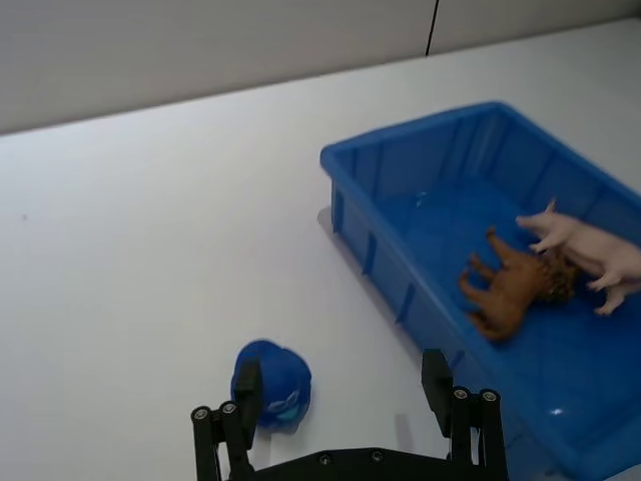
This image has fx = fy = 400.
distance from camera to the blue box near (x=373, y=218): 23.4 centimetres
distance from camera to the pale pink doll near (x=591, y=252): 25.9 centimetres
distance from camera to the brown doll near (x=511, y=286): 25.0 centimetres
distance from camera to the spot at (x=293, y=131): 42.1 centimetres
